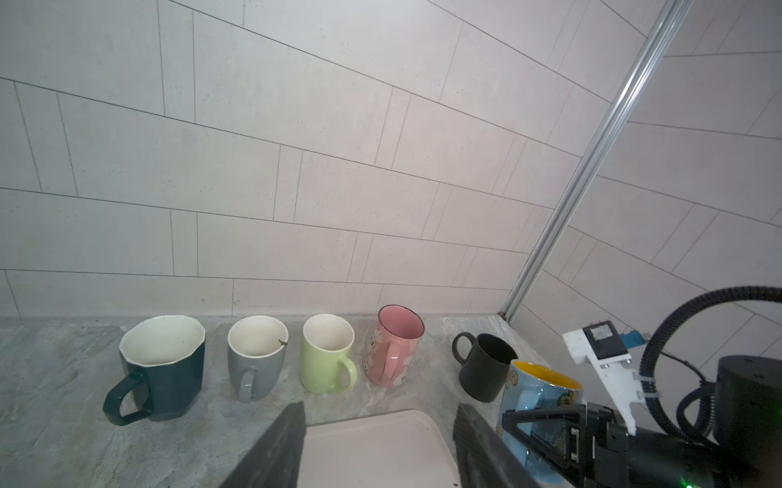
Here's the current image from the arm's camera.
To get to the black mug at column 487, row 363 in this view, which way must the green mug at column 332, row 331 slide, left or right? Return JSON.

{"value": "right"}

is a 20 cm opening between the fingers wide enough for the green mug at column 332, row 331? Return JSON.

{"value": true}

